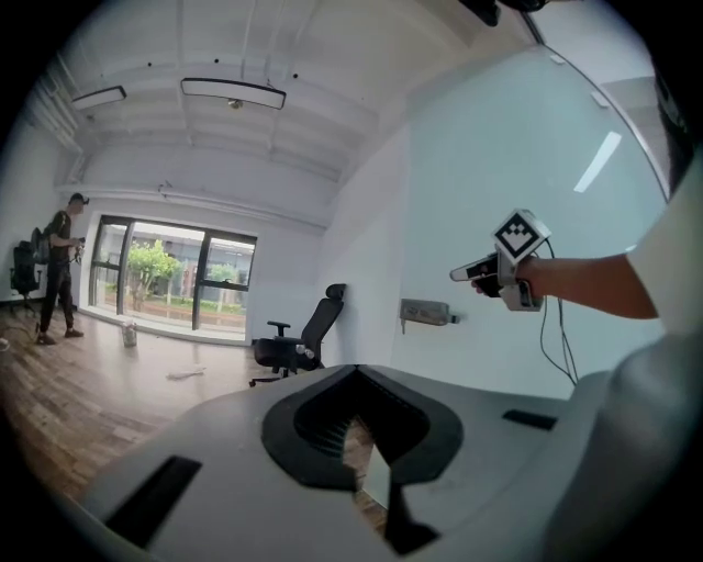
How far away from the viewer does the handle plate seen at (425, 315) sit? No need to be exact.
0.5 meters.
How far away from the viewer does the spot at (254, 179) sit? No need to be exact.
2.3 meters.
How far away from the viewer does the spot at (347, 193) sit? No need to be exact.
2.1 meters.
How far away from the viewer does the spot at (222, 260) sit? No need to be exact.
2.4 meters.
